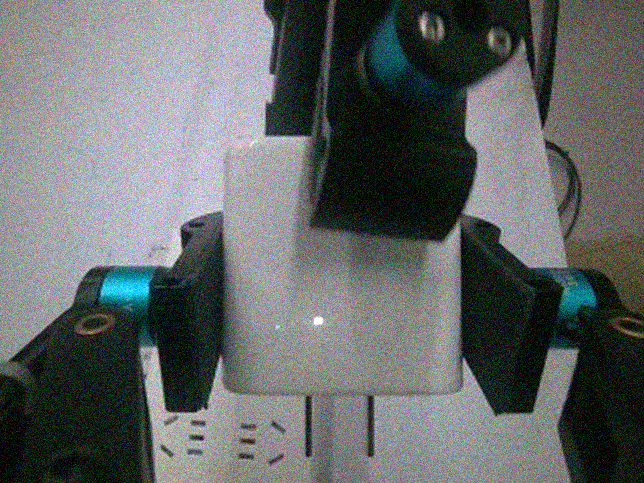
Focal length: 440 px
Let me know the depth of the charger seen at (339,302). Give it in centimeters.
Roughly 7.8 centimetres

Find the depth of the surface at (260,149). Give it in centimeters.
Roughly 7.9 centimetres

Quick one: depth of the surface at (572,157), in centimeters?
Roughly 100.2 centimetres

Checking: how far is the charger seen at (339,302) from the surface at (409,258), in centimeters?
Roughly 1.5 centimetres

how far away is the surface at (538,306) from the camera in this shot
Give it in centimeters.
Roughly 6.5 centimetres

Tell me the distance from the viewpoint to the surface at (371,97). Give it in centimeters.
Roughly 7.0 centimetres

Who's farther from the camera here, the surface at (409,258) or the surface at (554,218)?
The surface at (554,218)

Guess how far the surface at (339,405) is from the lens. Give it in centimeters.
Roughly 23.0 centimetres

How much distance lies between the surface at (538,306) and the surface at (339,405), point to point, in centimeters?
Roughly 18.3 centimetres

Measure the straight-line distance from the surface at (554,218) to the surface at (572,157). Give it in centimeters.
Roughly 87.8 centimetres

